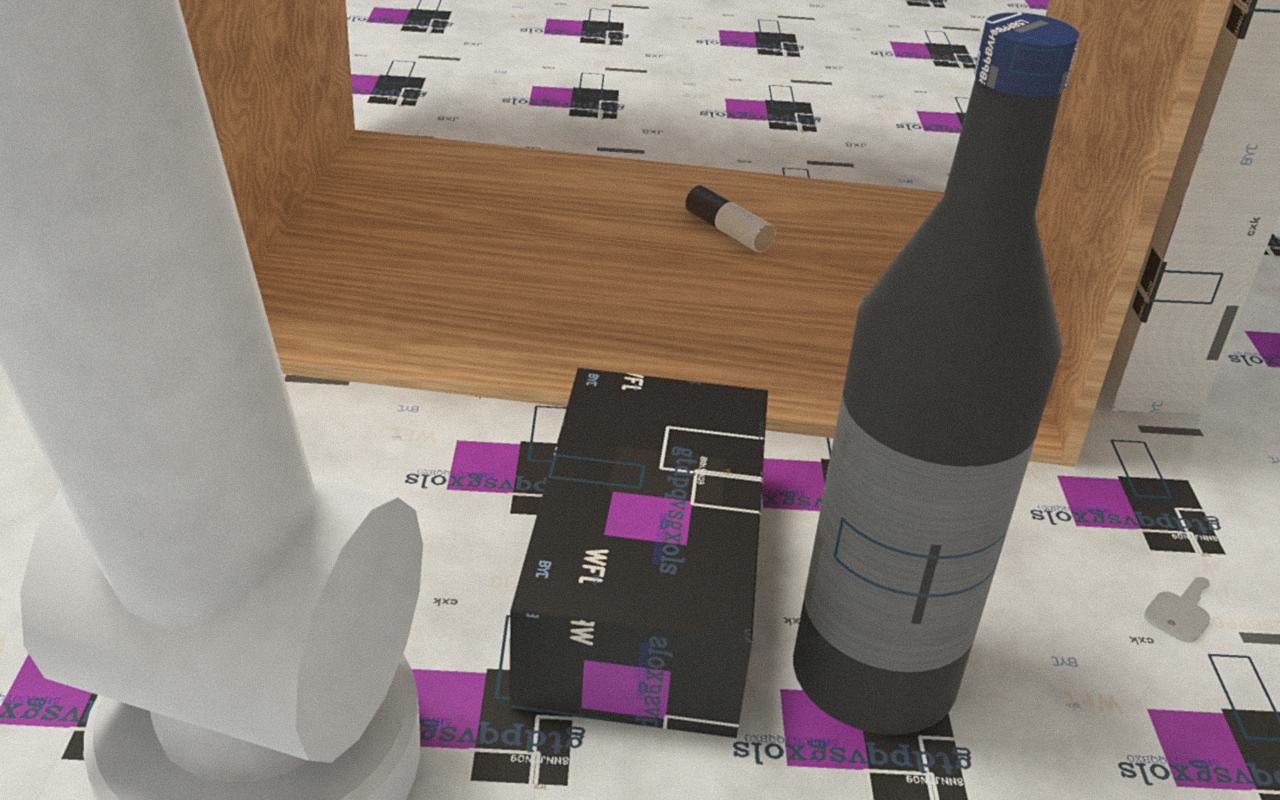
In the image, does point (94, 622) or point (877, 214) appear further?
point (877, 214)

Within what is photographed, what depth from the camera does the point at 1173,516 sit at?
2.287 feet

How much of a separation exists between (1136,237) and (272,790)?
47.2 centimetres

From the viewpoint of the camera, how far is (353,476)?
26.84 inches

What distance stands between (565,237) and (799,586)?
34.7cm

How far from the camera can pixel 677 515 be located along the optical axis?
0.580 metres

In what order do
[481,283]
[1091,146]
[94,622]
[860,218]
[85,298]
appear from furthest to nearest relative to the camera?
1. [860,218]
2. [481,283]
3. [1091,146]
4. [94,622]
5. [85,298]

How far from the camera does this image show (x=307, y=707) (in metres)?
0.431

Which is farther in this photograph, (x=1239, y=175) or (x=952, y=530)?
(x=1239, y=175)

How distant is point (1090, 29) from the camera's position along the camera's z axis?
0.770m

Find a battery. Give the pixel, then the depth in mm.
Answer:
(730, 218), 887 mm

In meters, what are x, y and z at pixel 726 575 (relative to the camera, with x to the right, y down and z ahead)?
(0.037, 0.075, 0.551)

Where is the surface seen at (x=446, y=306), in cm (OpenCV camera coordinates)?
(-12.0, -5.8, 80.6)

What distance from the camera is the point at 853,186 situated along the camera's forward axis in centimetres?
97.7

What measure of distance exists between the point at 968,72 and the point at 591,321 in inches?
22.96

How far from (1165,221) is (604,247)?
35.4 centimetres

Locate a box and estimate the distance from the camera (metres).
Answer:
(644, 556), 0.557 metres

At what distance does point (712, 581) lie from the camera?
54.8 cm

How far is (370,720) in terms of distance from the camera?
490 millimetres
